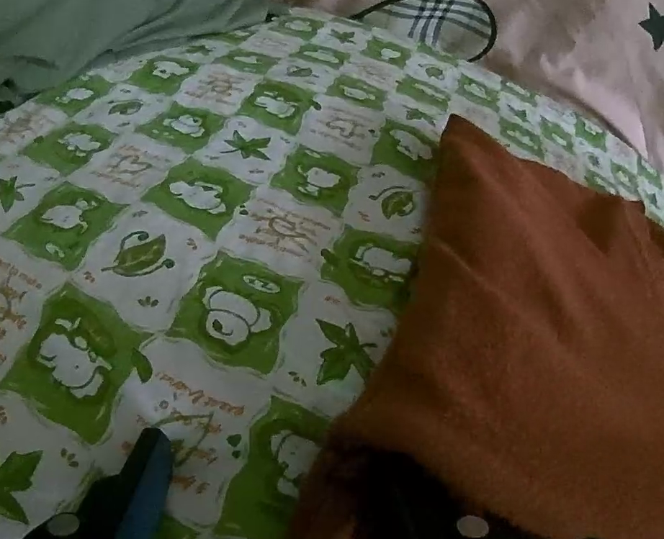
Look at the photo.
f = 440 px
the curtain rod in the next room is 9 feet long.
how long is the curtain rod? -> 9 feet
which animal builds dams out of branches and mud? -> a beaver
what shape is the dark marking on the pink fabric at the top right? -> a star
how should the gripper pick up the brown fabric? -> pinch a raised fold or edge and lift it slowly so it doesn't drag the sheet along.
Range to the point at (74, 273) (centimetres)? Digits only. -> 13.8
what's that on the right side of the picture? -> it's a piece of plain brown fabric.
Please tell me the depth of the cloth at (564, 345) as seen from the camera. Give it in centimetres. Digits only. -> 15.4
